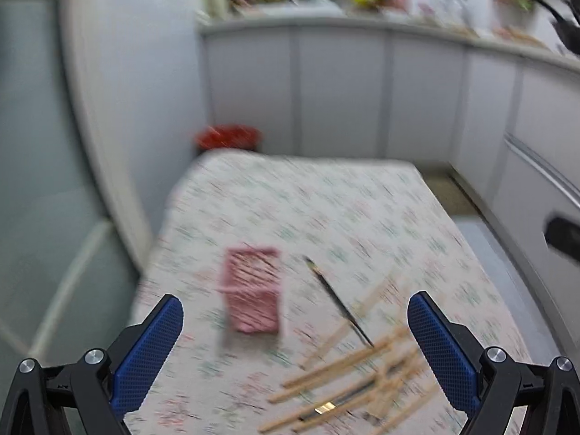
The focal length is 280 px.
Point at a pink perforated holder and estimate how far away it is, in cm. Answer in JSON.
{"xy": [251, 276], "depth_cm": 39.0}
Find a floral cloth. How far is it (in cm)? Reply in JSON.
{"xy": [363, 219], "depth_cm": 56.5}
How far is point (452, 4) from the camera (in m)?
1.095
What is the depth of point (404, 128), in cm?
118.8
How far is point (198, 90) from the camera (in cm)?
101.4
